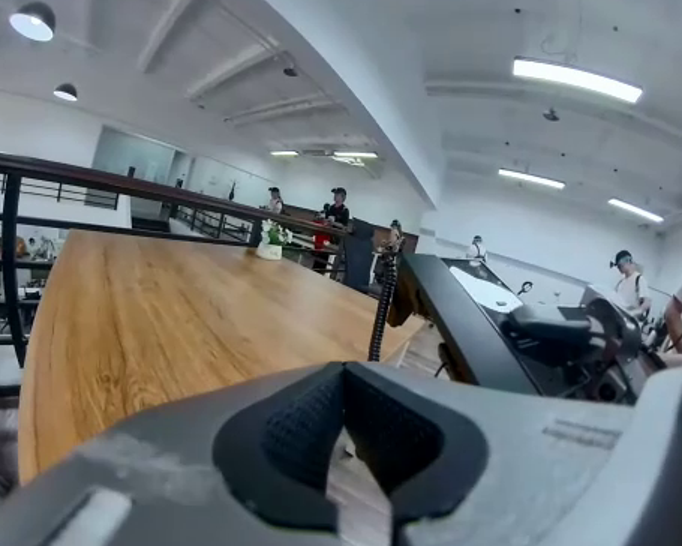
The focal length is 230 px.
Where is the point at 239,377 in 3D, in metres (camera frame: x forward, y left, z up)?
(0.312, 0.151, -0.160)

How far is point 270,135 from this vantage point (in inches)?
228.28

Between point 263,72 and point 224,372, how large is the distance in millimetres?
4975

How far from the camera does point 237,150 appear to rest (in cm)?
566.0

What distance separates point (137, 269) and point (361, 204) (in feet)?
18.444

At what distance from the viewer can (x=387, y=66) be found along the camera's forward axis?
69.25 inches

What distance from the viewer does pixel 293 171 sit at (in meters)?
6.289

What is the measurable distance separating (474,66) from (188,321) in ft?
12.274

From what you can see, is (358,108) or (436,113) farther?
(436,113)

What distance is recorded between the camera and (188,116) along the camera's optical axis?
4410 mm

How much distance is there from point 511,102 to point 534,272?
3524 millimetres

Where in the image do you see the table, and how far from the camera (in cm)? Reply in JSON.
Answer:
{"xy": [182, 308], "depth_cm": 42.5}

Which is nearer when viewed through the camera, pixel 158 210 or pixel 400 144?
pixel 400 144

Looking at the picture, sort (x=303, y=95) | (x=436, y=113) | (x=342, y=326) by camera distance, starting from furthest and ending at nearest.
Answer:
(x=303, y=95) → (x=436, y=113) → (x=342, y=326)

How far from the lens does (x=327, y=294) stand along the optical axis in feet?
2.782

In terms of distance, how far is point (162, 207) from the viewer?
4.662m

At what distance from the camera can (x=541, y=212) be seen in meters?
3.960

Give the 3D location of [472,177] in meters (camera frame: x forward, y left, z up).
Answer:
(4.651, -3.167, 2.202)
